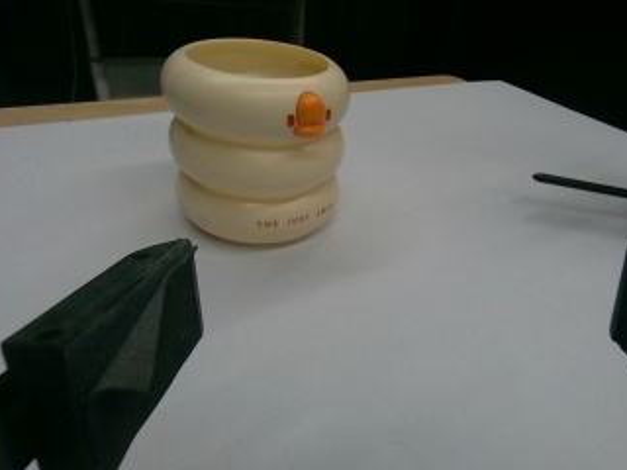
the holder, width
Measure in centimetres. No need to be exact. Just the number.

10

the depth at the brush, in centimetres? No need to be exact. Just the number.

34

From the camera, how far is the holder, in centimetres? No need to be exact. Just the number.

22

